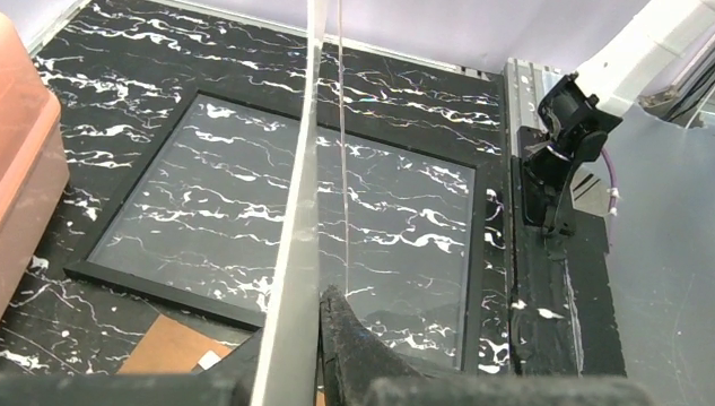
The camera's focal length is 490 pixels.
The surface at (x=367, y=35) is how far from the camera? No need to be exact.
~91 cm.
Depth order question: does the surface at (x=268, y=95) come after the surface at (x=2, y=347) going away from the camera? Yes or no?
Yes.
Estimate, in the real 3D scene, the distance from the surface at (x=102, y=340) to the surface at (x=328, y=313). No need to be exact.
~42 cm.
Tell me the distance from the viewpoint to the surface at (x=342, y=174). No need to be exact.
~65 cm.
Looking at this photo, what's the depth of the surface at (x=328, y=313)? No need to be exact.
~12 cm.
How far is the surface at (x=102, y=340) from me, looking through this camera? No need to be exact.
~45 cm.
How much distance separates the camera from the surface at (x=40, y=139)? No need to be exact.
~46 cm.
